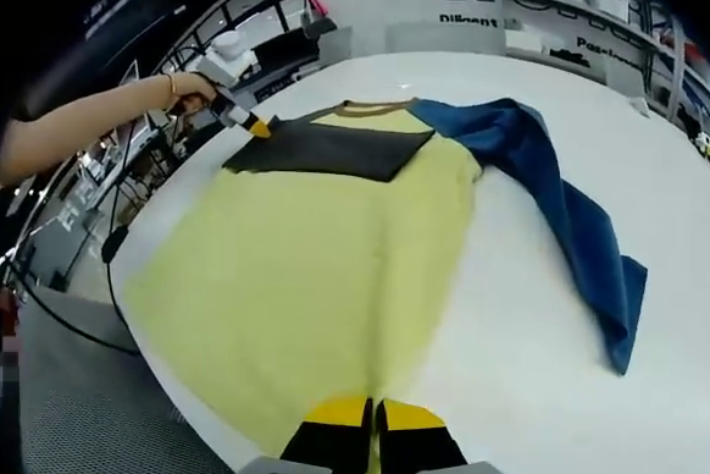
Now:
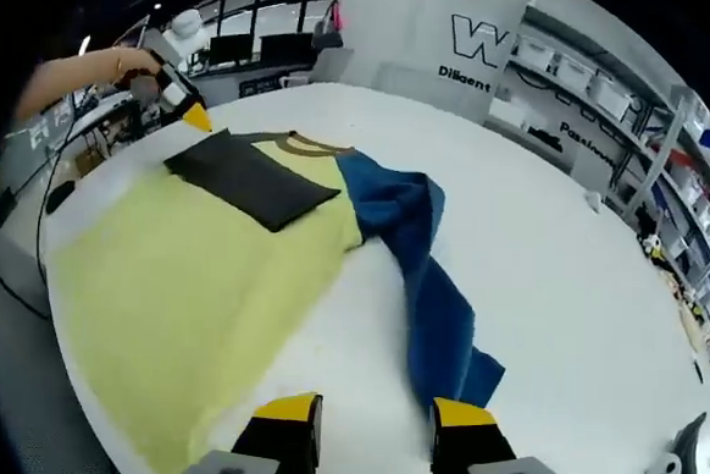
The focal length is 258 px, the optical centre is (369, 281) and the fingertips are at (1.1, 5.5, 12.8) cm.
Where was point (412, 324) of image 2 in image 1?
[567, 239]
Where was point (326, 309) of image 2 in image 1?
[480, 238]
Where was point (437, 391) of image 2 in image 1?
[606, 301]
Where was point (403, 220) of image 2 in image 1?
[509, 143]
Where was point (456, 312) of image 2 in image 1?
[596, 219]
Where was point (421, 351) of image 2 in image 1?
[582, 265]
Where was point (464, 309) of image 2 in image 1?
[601, 215]
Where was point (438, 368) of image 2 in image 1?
[600, 278]
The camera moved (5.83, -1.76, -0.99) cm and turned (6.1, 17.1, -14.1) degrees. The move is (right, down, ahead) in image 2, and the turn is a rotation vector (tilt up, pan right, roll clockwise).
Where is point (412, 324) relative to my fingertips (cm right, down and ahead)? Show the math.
Same point in image 1: (567, 239)
Lens distortion: too large to triangulate
Depth ≈ 18.0 cm
Right of the camera = (x − centre x) × depth ÷ focal length = (412 − 369) × 18.0 ÷ 258 = 3.0 cm
Down from the camera = (y − centre y) × depth ÷ focal length = (324 − 281) × 18.0 ÷ 258 = 3.0 cm
Offset = (right, down, depth) − fingertips = (3.0, 3.0, 18.0) − (1.1, 5.5, 12.8) = (1.9, -2.5, 5.2) cm
If I closed now, would that point be between the fingertips? no
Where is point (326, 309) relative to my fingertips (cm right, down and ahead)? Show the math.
Same point in image 1: (480, 238)
Lens distortion: too large to triangulate
Depth ≈ 18.6 cm
Right of the camera = (x − centre x) × depth ÷ focal length = (326 − 369) × 18.6 ÷ 258 = -3.1 cm
Down from the camera = (y − centre y) × depth ÷ focal length = (309 − 281) × 18.6 ÷ 258 = 2.0 cm
Offset = (right, down, depth) − fingertips = (-3.1, 2.0, 18.6) − (1.1, 5.5, 12.8) = (-4.2, -3.5, 5.8) cm
If I closed now, would that point be between the fingertips? no
